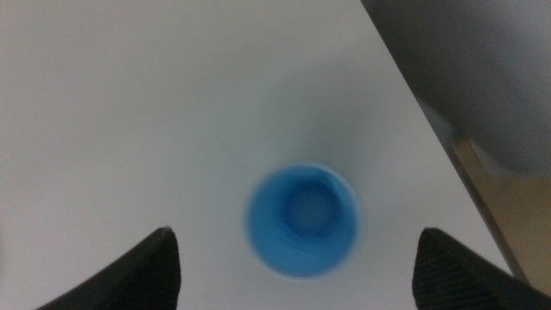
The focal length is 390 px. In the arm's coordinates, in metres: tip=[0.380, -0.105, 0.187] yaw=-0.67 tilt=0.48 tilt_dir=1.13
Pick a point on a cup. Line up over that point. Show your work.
Cup: at (303, 220)
Spot straight below the gripper: (312, 226)
Offset right in the image ~ -0.007 m
Offset up in the image ~ 0.006 m
Image right, in the arm's axes = (cos(yaw), sin(yaw)) = (cos(-0.67), sin(-0.67)) = (0.784, -0.621)
Image up, in the arm's axes = (-sin(yaw), cos(yaw)) = (0.621, 0.784)
Move = offset right * image right + offset up * image up = -0.007 * (0.784, -0.621) + 0.006 * (0.621, 0.784) = (-0.002, 0.009) m
New position = tip + move = (0.380, -0.105) + (-0.002, 0.009) = (0.378, -0.096) m
Length of the move = sqrt((-0.002)**2 + 0.009**2) = 0.009 m
Lined up before the move (within 0.02 m)? 0.009 < 0.02, so yes
